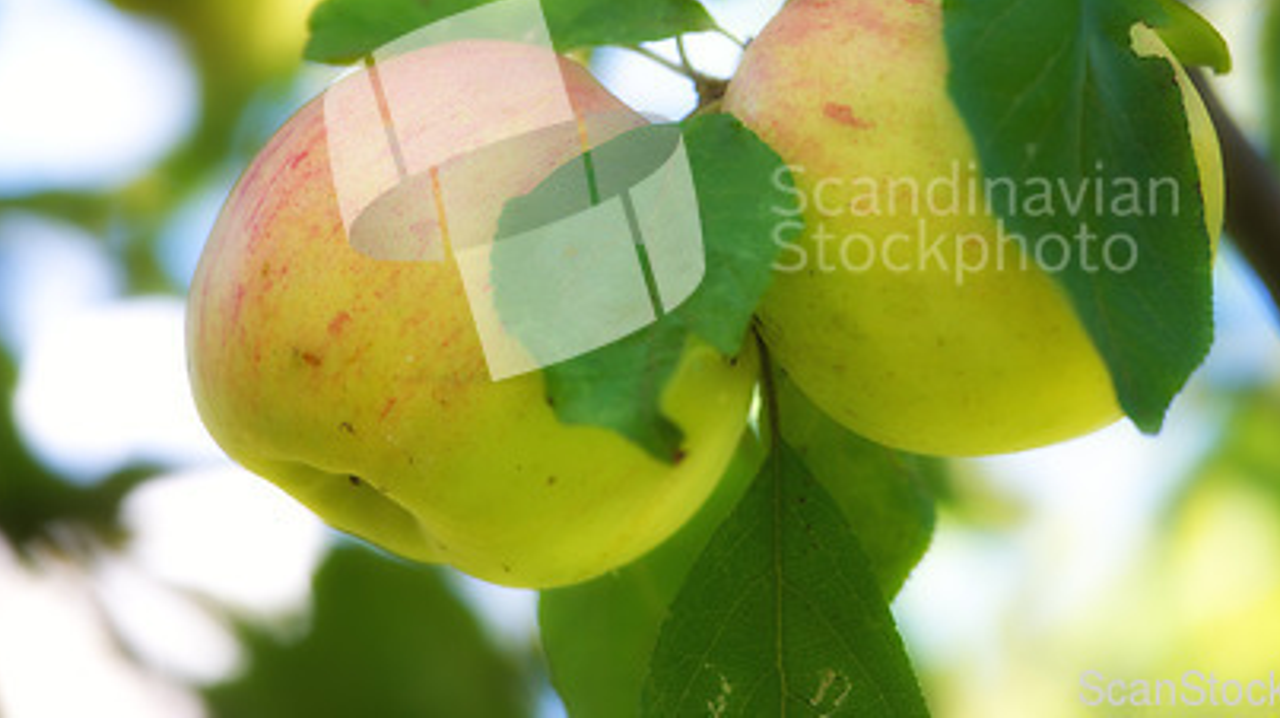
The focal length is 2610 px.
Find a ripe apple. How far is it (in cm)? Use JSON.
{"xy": [417, 366], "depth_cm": 31.4}
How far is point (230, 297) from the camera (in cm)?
33.0
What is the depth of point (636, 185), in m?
0.312
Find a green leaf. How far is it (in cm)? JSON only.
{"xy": [1081, 128], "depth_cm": 30.0}
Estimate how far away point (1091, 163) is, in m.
0.299
